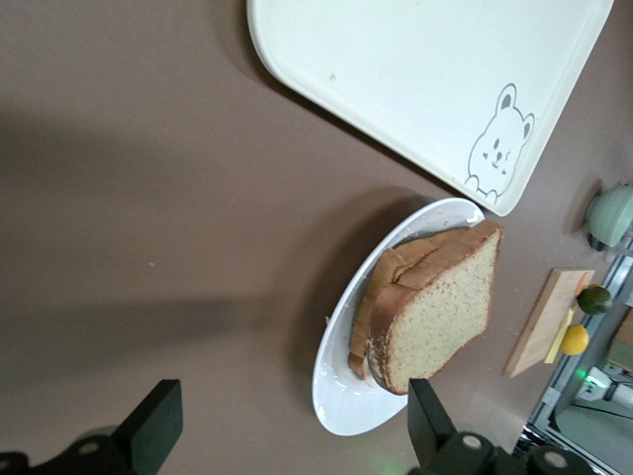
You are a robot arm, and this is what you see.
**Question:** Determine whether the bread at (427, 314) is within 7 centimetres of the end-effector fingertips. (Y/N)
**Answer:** N

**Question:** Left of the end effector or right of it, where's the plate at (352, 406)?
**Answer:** Right

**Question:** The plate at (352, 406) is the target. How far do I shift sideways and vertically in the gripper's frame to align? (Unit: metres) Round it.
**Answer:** Right 0.04 metres, then down 0.10 metres

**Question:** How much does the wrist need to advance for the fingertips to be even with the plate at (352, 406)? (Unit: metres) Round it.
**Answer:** Roughly 0.17 metres

